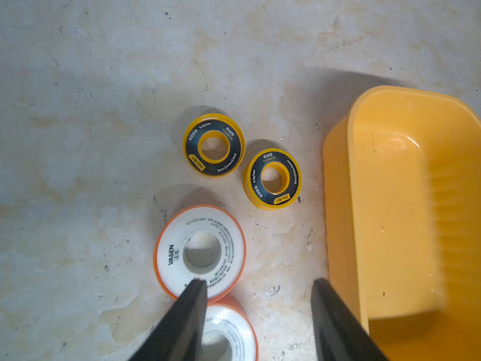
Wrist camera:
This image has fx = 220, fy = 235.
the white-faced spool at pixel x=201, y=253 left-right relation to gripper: Left.
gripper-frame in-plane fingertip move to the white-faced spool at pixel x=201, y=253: 2.2 in to the left, then 2.8 in down.
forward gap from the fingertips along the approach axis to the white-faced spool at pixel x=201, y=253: 3.2 in.
